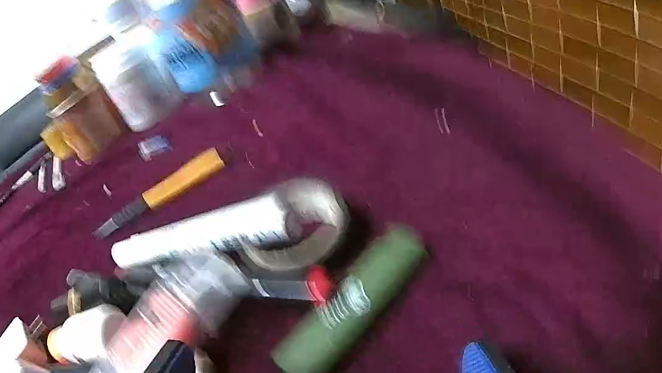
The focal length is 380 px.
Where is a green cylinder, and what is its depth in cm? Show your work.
Location: (353, 310)
Edges: (335, 290), (373, 325)
Size in the image = sqrt((373 - 335)^2 + (325 - 290)^2) = 52 px
Actual size ≈ 2.1 cm
Distance = focal length * actual size / size in the image = 380 * 2.1 / 52 = 15.3 cm
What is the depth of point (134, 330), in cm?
14.7
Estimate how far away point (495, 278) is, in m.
0.15
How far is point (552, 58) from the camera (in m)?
0.69
